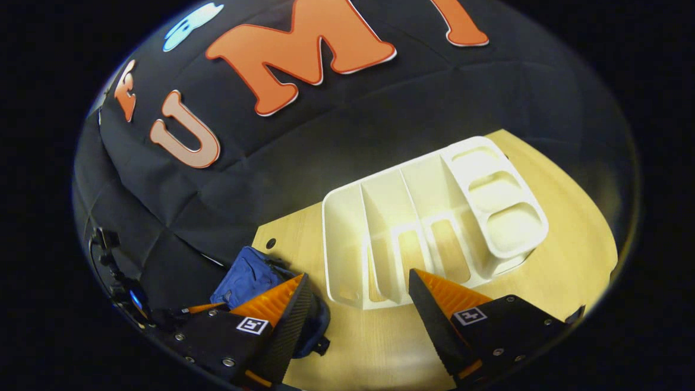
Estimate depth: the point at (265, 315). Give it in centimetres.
8.1
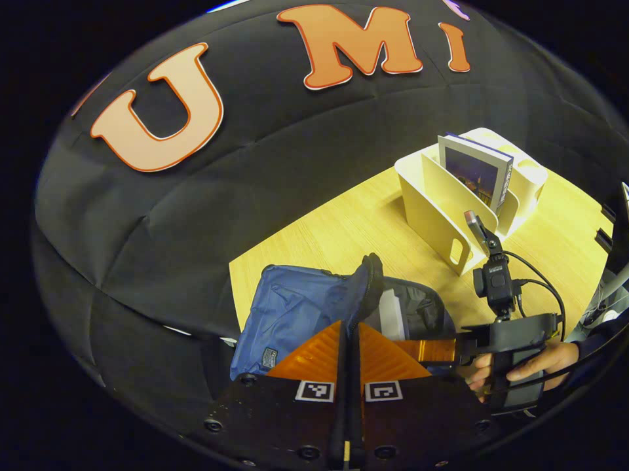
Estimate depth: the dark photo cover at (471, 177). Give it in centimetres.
33.0
